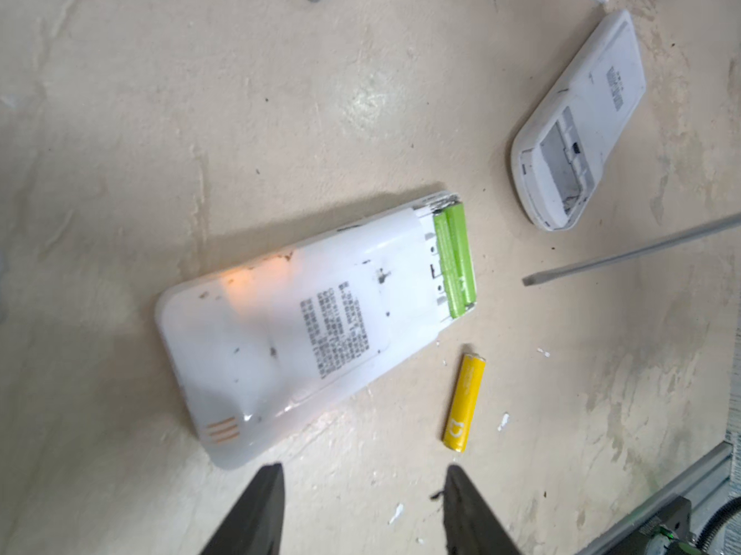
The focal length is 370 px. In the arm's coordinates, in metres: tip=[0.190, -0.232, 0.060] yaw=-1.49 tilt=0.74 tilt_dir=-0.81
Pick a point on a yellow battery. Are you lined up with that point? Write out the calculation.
Yellow battery: at (465, 399)
Spot straight below the gripper: (298, 438)
Gap right in the picture: about 0.090 m
Gap up in the picture: about -0.007 m (measured in the arm's xy plane; from this camera angle, the point appears above the landing spot)
Picture right, in the arm's axes = (cos(yaw), sin(yaw)) = (cos(-1.49), sin(-1.49)) = (0.081, -0.997)
Picture up, in the arm's axes = (-sin(yaw), cos(yaw)) = (0.997, 0.081)
Move = gap right * picture right + gap up * picture up = 0.090 * (0.081, -0.997) + (-0.007) * (0.997, 0.081) = (0.000, -0.090) m
Target = tip + move = (0.190, -0.232) + (0.000, -0.090) = (0.190, -0.322) m
Distance to move = sqrt(0.000^2 + (-0.090)^2) = 0.090 m
Lined up (within 0.02 m)? 0.090 >= 0.02, so no
